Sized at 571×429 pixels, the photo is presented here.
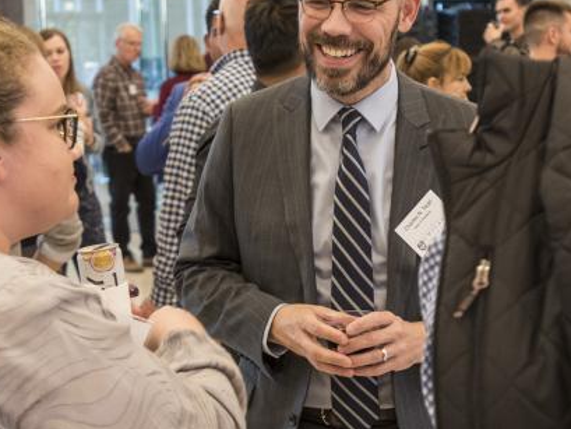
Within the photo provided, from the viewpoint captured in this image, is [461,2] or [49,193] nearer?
[49,193]

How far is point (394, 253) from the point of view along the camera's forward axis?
242 cm

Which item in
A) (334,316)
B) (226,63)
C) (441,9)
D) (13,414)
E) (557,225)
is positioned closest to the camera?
(557,225)

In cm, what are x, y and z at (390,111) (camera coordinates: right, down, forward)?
(20, -20, 252)

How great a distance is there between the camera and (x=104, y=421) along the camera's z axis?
150 cm

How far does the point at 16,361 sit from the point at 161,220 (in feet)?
6.25

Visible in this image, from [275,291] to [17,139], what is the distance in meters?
0.95

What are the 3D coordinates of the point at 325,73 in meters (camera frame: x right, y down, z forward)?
(0.08, -0.27, 2.49)

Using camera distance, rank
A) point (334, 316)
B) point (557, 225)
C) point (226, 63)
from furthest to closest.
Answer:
point (226, 63), point (334, 316), point (557, 225)

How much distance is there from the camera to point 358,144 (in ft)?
8.27

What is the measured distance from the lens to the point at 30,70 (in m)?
1.68

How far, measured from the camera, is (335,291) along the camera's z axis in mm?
2451

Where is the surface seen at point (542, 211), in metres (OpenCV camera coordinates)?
(0.26, 0.00, 1.32)

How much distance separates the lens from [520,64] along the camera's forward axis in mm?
1369

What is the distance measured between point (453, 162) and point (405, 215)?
1.03m

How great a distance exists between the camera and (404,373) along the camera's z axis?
2396 mm

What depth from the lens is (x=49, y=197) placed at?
1.69 meters

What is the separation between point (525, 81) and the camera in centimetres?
136

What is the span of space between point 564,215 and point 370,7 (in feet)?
4.26

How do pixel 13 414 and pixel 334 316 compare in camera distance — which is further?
pixel 334 316

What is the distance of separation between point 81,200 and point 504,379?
3615mm

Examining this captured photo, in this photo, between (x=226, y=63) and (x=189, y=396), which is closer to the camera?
(x=189, y=396)

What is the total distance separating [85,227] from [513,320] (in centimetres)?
372
